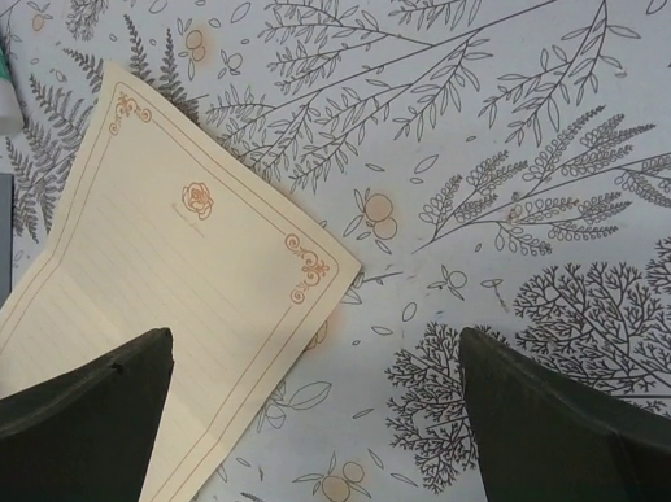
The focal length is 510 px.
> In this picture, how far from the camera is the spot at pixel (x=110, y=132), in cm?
23.3 cm
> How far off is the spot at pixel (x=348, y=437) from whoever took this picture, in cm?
18.6 cm
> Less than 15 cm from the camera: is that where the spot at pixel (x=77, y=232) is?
no
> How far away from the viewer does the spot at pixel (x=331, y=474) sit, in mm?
189 mm
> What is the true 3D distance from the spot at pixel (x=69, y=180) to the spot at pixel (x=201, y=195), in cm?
8.5 cm
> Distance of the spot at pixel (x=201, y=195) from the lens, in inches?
8.3 in
